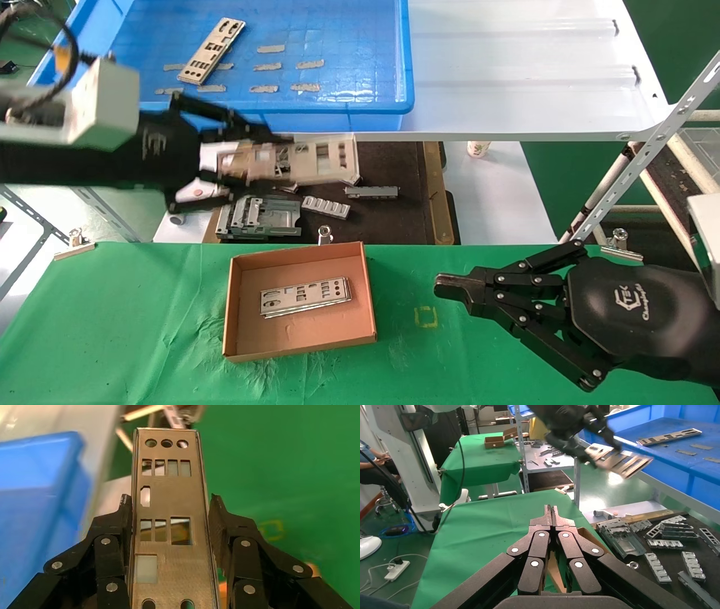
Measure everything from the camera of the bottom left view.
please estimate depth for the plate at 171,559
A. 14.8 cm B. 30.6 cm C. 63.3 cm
A
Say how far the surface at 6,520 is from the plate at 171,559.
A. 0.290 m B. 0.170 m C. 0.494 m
A
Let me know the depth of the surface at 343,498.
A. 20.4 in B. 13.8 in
A
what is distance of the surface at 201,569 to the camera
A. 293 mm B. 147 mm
B
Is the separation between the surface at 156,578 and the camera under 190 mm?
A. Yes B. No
A
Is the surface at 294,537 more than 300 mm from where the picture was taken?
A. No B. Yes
B
